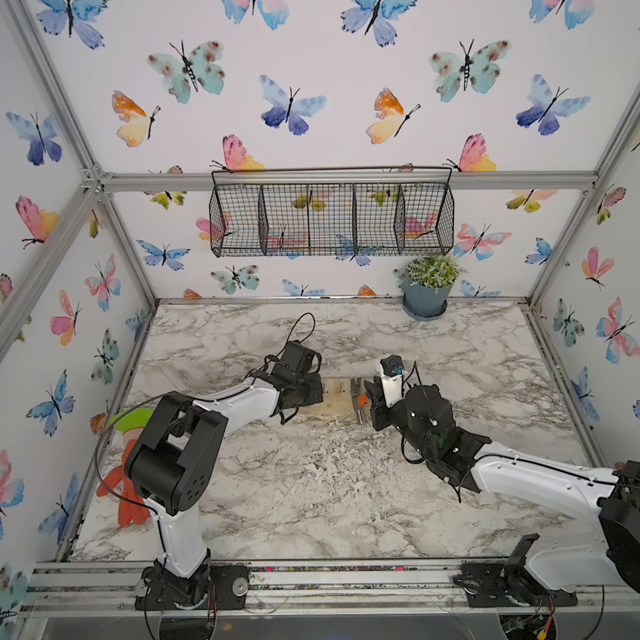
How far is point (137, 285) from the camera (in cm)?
118.3
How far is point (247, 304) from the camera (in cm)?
123.5
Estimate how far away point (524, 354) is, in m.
1.108
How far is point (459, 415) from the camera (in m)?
0.987
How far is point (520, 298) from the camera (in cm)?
126.7
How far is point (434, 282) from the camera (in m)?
1.086
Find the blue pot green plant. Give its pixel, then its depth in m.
(434, 276), 1.072 m
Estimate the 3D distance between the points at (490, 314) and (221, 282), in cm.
82.2
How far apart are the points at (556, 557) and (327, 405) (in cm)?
52.5
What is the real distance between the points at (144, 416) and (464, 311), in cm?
93.8
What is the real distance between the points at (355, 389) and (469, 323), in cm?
45.0
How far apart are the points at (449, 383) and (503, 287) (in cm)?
40.8
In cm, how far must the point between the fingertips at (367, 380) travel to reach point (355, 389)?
13.2
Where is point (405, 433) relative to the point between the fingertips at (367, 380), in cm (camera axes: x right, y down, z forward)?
5.1, 7.9, -13.0
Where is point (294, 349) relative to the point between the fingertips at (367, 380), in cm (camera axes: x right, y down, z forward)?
-14.8, -6.5, -5.2
